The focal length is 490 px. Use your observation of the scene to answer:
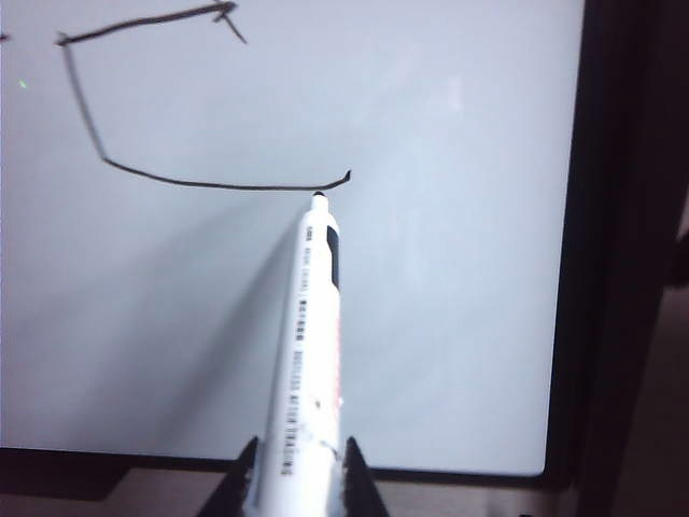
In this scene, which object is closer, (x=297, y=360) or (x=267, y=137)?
(x=297, y=360)

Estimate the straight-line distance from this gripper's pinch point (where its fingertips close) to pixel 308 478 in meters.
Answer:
0.012

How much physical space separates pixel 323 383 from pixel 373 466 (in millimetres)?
257

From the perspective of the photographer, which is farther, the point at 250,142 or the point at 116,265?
the point at 116,265

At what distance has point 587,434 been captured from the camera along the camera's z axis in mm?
260

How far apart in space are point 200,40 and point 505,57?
0.108 metres

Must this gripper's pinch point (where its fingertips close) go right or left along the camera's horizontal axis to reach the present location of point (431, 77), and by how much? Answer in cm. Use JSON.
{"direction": "right", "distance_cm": 3.7}

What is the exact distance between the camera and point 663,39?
0.143 meters

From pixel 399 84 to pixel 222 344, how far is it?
17.7 cm

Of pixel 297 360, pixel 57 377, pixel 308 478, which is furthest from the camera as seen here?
pixel 57 377

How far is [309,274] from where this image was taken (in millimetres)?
131

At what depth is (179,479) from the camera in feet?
1.230

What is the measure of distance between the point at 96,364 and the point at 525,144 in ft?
0.913

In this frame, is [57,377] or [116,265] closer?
[116,265]

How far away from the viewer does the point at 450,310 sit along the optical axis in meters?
0.240

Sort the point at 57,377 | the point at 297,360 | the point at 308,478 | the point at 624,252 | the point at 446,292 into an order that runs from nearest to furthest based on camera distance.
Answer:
the point at 308,478 < the point at 297,360 < the point at 624,252 < the point at 446,292 < the point at 57,377

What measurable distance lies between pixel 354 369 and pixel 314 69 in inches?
6.50

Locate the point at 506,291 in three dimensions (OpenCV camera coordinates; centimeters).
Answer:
(7.2, 1.6, 22.7)

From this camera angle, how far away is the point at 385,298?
0.241m

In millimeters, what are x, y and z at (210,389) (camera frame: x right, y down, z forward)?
(-87, 82, 306)

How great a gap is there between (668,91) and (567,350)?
130mm

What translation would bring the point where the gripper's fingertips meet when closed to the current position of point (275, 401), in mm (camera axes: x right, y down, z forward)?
(-7, -8, 4)

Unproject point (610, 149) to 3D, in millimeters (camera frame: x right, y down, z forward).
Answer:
(91, -38, 173)

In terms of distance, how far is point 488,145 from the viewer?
0.610ft

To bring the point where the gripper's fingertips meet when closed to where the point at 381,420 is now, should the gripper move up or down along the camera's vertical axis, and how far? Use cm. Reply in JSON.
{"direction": "down", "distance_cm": 6.3}

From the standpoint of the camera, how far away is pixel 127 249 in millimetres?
246

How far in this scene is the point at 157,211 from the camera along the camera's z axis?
0.229m
